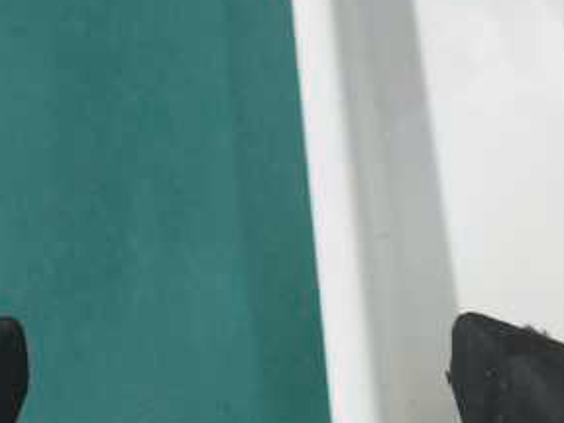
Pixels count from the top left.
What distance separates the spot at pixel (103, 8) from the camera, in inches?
The spot at pixel (103, 8) sits about 13.8in away.
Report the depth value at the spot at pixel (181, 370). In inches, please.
12.0in, roughly.
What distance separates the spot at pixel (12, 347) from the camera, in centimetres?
It's roughly 14.9cm from the lens.
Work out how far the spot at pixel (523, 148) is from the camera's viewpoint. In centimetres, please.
About 34.2cm.
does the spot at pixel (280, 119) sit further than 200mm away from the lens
yes
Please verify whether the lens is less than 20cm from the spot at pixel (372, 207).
no
